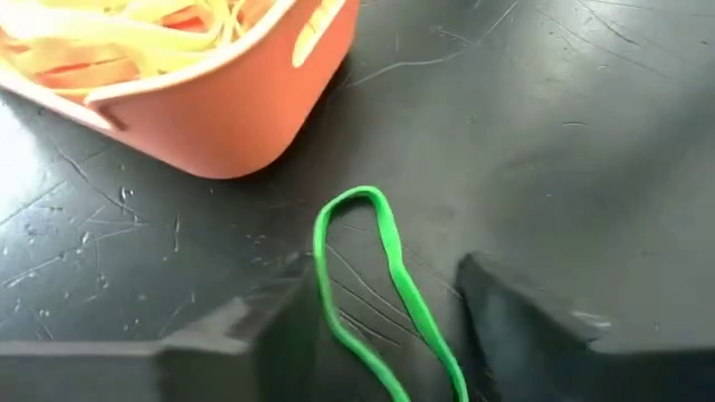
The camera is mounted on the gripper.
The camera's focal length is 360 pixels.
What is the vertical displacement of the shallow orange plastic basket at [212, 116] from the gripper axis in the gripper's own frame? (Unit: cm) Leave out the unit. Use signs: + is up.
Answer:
4.7
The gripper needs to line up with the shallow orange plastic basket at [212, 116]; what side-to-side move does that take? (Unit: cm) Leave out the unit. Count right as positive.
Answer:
-4.0
